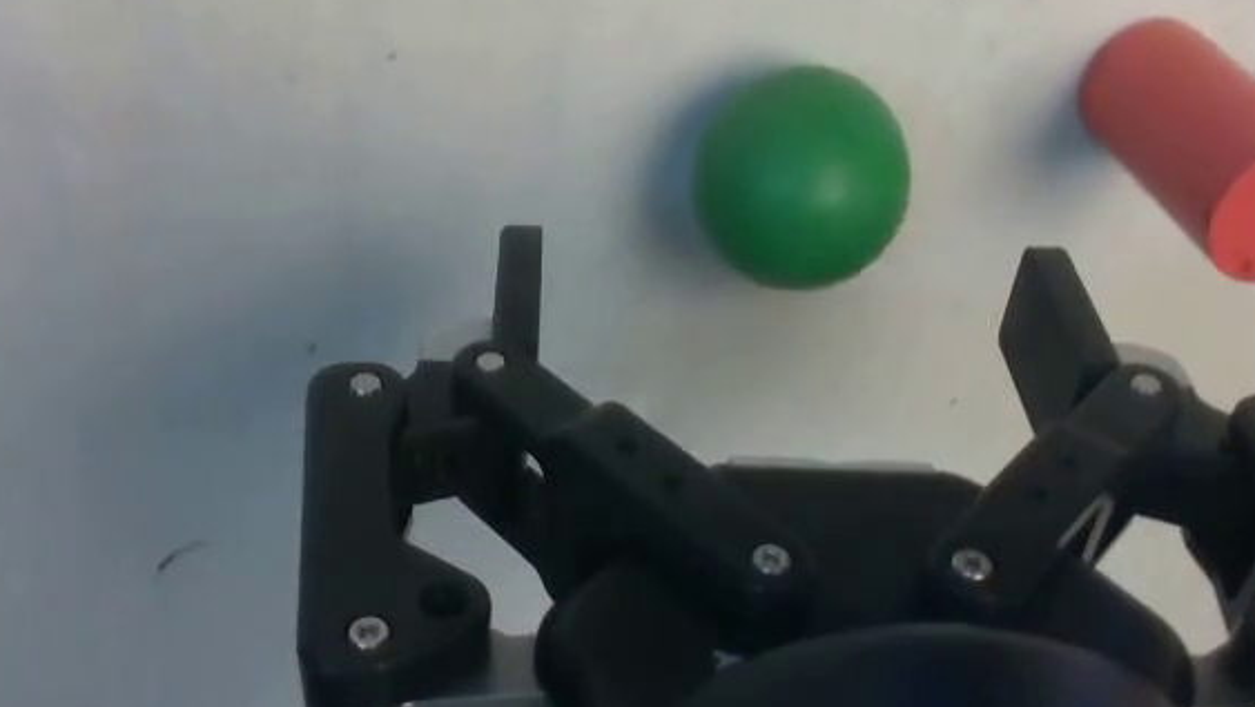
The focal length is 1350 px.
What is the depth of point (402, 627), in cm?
14.3
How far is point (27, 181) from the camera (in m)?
0.28
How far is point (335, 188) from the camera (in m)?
0.29
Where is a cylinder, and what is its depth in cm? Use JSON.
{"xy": [1204, 143], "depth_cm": 25.5}
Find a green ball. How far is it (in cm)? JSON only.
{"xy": [801, 177], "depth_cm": 25.8}
